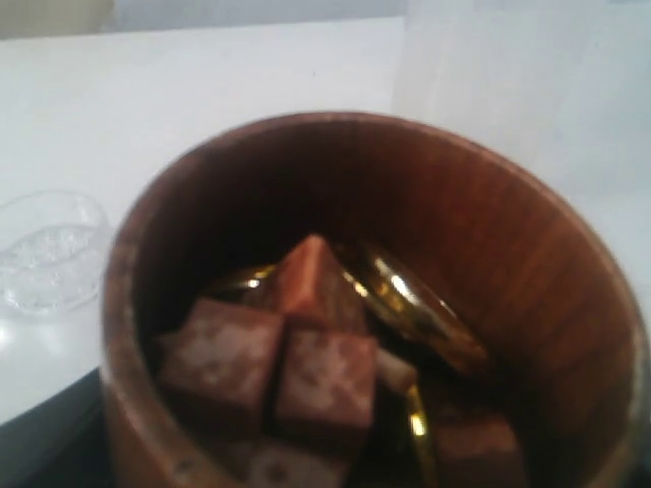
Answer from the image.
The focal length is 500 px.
the surface at x=509, y=111 depth from viewpoint (m): 0.252
the surface at x=626, y=121 depth estimate (m): 0.433
the surface at x=341, y=99 camera distance (m): 0.442
point-to-point distance the surface at x=422, y=81–the surface at x=285, y=102 (m): 0.189
which farther the surface at x=486, y=120 or the surface at x=610, y=82: surface at x=610, y=82
